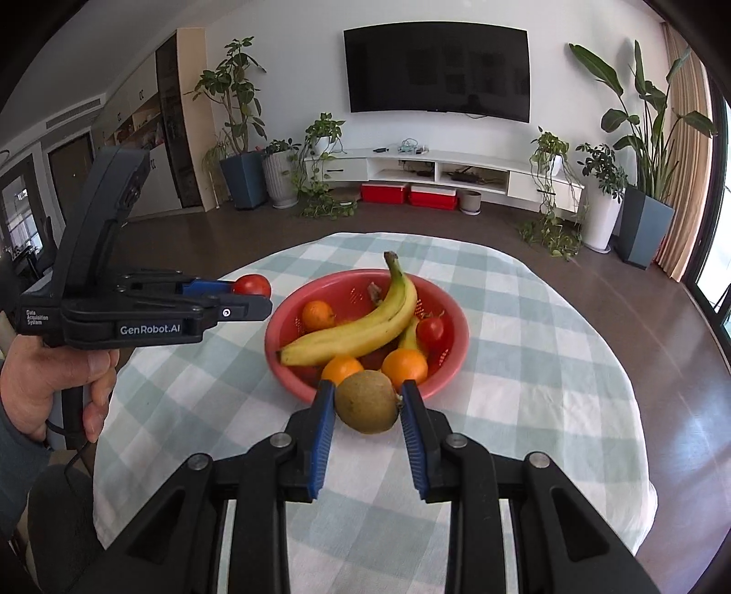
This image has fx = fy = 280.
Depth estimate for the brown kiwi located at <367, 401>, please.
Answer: approx. 106 millimeters
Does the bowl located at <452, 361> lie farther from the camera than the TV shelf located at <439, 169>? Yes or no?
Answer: no
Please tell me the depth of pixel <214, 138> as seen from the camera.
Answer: approx. 2221 millimeters
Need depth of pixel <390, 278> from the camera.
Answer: approx. 306 millimeters
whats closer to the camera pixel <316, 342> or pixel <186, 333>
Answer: pixel <186, 333>
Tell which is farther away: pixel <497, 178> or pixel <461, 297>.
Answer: pixel <497, 178>
